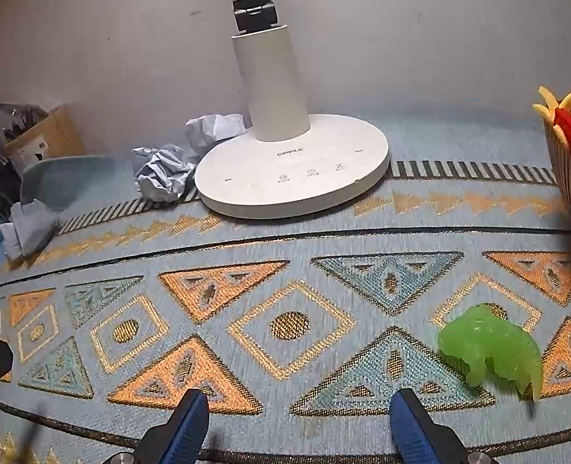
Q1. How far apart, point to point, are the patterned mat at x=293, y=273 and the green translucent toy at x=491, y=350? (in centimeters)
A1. 11 centimeters

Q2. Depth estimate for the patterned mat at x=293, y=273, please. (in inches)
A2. 7 inches

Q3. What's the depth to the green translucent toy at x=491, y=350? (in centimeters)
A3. 11 centimeters

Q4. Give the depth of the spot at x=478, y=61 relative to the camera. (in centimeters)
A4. 27 centimeters

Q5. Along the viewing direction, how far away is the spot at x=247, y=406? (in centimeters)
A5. 13 centimeters

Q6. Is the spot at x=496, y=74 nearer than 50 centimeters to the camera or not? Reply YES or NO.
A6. YES

